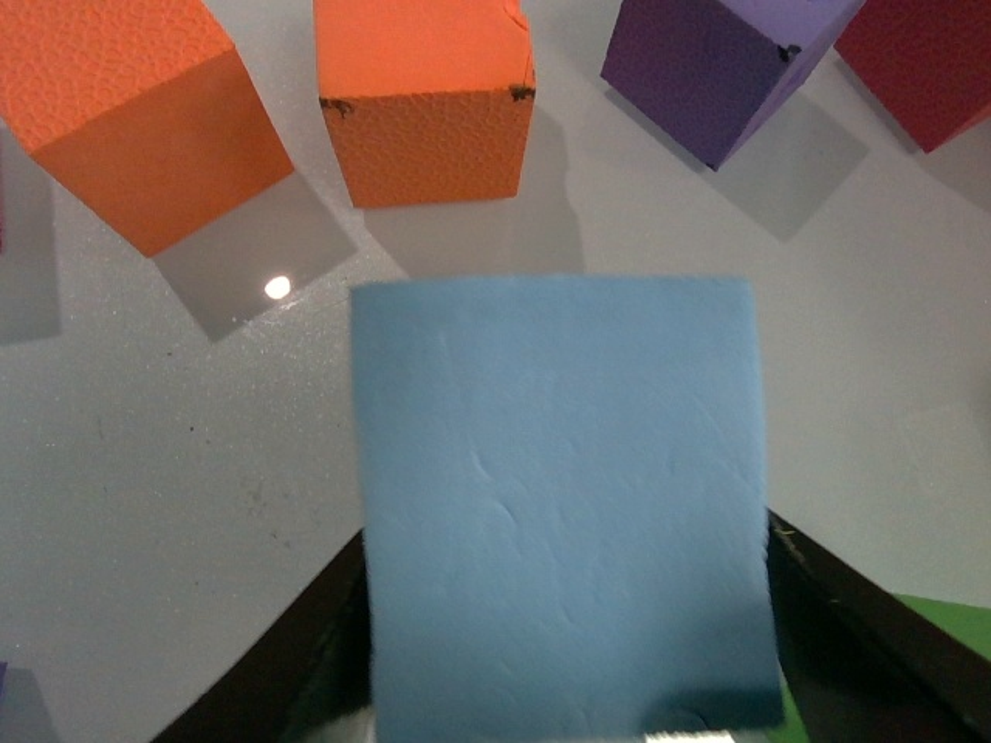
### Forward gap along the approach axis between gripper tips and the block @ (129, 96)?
about 96 millimetres

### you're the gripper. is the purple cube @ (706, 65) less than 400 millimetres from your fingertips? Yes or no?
yes

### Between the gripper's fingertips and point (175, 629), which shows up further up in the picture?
the gripper's fingertips

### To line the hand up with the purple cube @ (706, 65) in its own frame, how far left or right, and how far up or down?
60 millimetres right / 58 millimetres up

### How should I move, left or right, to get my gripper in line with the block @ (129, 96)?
left

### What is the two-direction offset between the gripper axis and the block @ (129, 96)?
103 millimetres left / 54 millimetres up

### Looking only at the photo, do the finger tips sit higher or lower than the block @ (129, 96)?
lower

